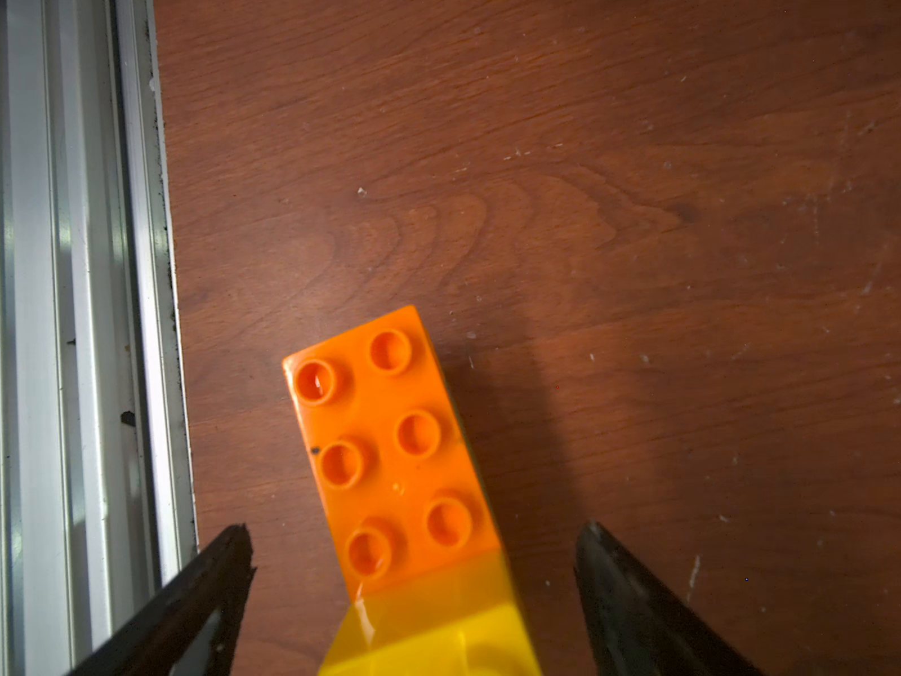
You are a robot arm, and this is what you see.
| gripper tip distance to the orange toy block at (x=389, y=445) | 3.3 centimeters. |
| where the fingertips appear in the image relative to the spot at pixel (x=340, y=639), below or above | Above. |
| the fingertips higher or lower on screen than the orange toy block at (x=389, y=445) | Lower. |
